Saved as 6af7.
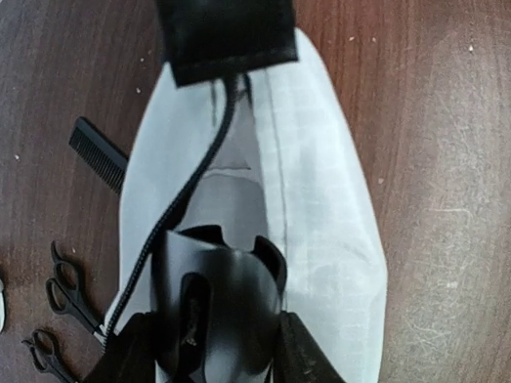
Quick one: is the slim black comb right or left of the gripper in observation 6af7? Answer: left
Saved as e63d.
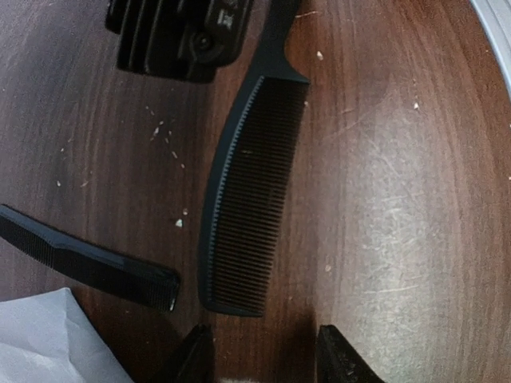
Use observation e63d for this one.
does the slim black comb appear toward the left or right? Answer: left
